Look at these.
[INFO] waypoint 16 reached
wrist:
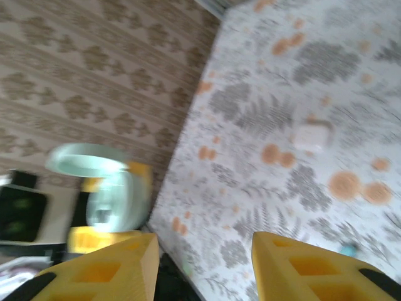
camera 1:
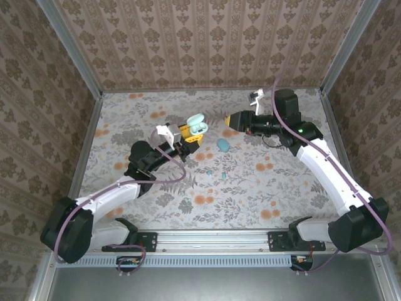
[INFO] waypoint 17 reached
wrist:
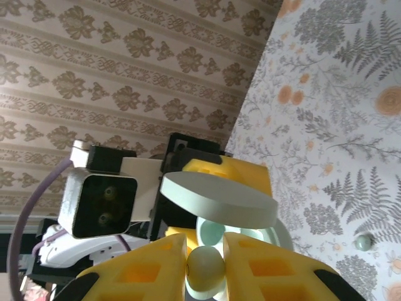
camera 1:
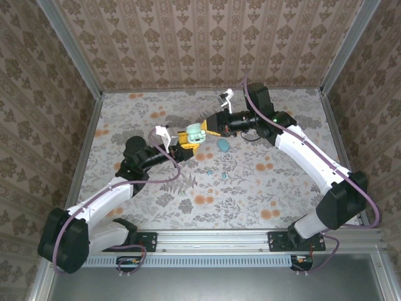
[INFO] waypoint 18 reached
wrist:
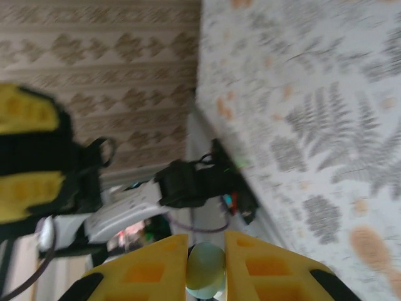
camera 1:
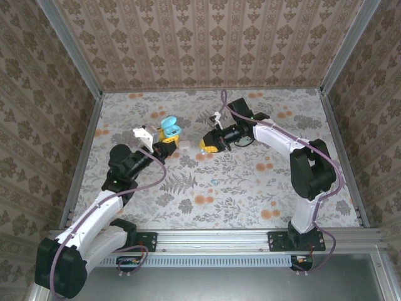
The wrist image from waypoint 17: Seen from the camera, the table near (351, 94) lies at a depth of 0.39 meters.
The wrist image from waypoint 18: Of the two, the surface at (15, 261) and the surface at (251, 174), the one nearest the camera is the surface at (251, 174).
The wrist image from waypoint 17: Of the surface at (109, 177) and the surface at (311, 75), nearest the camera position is the surface at (109, 177).
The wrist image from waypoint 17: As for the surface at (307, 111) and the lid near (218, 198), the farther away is the surface at (307, 111).
